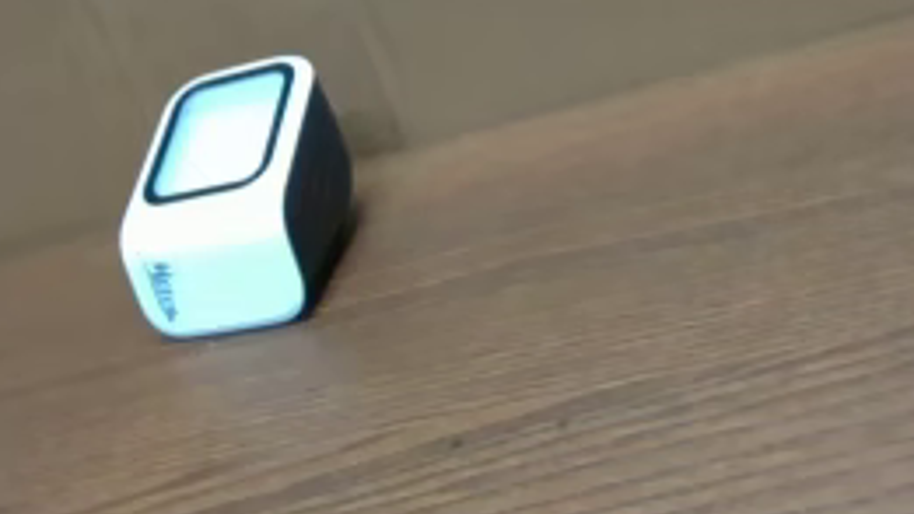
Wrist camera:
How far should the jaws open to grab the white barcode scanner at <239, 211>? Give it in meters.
0.113 meters
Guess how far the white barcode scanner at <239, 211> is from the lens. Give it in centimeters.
51.4 centimeters
